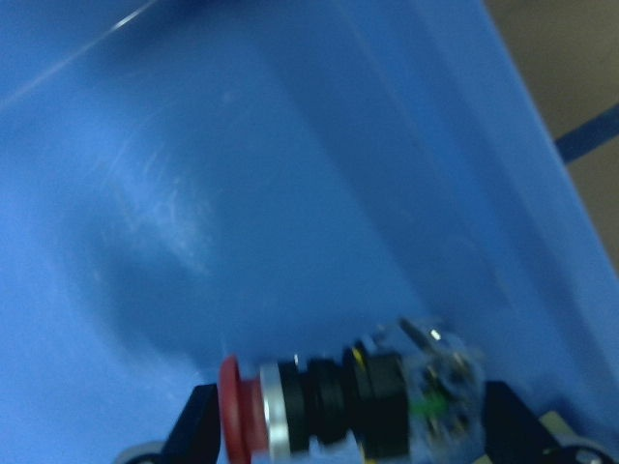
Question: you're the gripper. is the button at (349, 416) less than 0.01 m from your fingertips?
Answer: no

